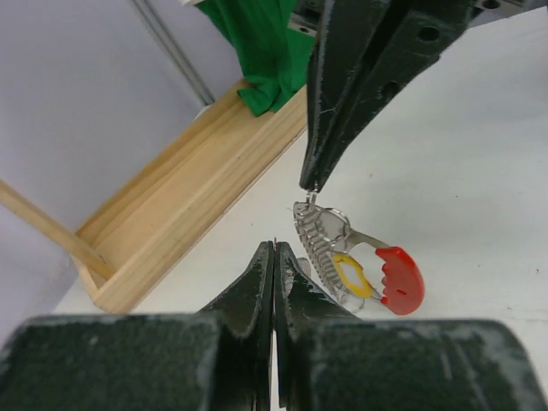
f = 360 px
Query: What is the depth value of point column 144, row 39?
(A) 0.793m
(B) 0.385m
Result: A
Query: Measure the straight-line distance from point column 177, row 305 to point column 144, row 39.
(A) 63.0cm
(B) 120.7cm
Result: A
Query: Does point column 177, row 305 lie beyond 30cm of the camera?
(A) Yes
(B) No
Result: A
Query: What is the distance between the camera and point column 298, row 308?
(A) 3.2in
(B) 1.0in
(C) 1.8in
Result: A
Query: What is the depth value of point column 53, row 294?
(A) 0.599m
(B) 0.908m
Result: A
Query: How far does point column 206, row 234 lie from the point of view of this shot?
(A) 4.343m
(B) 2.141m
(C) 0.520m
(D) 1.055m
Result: C
